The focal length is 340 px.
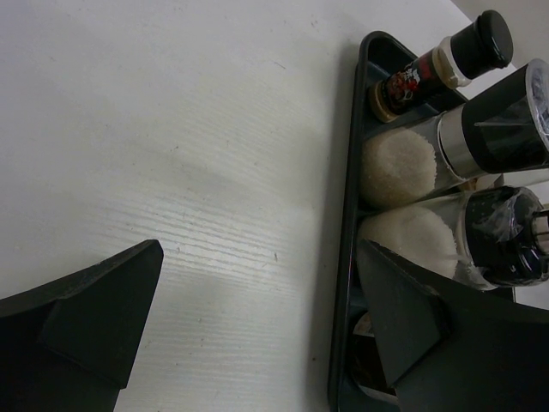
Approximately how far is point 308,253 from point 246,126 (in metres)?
0.099

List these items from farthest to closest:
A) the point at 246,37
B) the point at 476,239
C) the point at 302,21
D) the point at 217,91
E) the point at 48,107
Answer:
the point at 302,21 > the point at 246,37 > the point at 217,91 > the point at 476,239 > the point at 48,107

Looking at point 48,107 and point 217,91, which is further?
point 217,91

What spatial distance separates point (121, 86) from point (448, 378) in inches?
7.95

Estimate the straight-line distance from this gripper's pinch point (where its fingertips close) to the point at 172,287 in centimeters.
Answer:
6.4

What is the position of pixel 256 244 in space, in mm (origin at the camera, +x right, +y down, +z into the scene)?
(-7, 22, 218)

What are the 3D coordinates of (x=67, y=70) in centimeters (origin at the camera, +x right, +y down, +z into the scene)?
(-10.7, -7.5, 17.6)

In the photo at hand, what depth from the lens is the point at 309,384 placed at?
218 millimetres

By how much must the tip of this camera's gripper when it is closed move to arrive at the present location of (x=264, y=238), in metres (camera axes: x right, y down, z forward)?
(0.002, 0.002, 0.072)

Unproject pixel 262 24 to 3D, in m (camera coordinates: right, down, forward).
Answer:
(-0.005, -0.145, 0.259)

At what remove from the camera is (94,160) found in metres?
0.175

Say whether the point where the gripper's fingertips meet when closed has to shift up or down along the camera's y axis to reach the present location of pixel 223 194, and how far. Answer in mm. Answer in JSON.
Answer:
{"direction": "up", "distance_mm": 27}

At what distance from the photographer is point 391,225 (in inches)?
9.44

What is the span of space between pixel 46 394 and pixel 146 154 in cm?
13.7

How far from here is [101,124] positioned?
0.592 feet

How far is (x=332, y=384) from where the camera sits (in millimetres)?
216

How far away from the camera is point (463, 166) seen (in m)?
0.214

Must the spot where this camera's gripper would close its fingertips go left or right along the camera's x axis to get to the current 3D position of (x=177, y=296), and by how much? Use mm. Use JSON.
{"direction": "left", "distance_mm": 45}

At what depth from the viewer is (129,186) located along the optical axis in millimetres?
182

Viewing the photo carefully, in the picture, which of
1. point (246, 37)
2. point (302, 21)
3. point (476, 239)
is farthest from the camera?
point (302, 21)

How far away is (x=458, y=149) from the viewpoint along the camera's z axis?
0.685 ft

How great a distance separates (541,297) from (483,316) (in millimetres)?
492

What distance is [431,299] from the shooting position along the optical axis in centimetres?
8.3

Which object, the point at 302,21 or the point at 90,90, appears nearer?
the point at 90,90

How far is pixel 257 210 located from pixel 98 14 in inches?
5.88

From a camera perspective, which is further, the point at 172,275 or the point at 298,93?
the point at 298,93

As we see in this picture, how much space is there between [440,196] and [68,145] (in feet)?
0.802
